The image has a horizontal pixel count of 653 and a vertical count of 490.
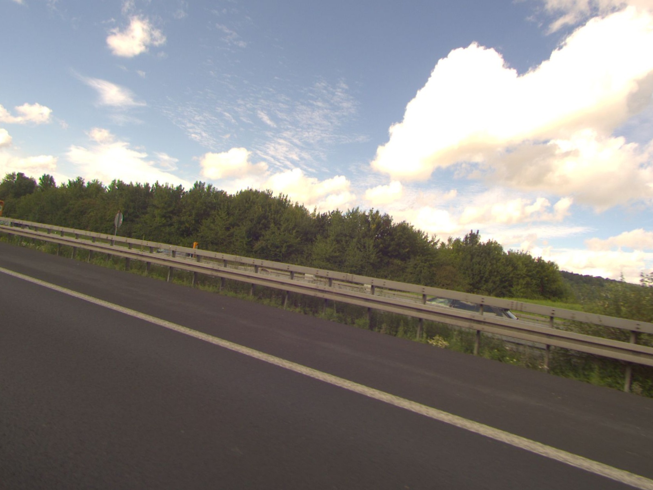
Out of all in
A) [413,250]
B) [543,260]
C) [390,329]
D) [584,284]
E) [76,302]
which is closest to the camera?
[76,302]

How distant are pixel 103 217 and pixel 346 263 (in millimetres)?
44652

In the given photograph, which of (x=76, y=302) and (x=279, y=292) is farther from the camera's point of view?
(x=279, y=292)

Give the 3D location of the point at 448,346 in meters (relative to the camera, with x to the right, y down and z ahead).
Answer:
(2.63, 2.11, 8.57)

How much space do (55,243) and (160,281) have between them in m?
10.0

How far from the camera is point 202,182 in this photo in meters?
76.9

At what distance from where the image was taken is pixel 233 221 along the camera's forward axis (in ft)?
209

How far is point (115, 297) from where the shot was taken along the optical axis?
28.6 feet

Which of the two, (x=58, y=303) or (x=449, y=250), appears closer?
(x=58, y=303)

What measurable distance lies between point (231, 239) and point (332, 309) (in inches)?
2155

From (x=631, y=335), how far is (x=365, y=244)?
168 ft

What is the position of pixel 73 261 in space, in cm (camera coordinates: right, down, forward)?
(-937, 60, 1511)

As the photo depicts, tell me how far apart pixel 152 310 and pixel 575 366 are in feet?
27.8

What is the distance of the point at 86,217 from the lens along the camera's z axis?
73.9 meters

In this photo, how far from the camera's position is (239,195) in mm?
69626

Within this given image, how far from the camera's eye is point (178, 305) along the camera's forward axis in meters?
8.80

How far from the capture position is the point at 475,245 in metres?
59.6

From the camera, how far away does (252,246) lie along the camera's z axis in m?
62.2

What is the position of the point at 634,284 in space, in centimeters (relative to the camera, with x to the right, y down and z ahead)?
(588, 73, 754)

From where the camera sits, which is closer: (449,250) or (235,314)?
(235,314)

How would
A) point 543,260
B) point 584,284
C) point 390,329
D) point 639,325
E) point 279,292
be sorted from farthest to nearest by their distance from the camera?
point 543,260, point 279,292, point 390,329, point 584,284, point 639,325

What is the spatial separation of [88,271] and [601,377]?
13683 mm

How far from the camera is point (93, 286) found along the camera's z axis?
9.93m
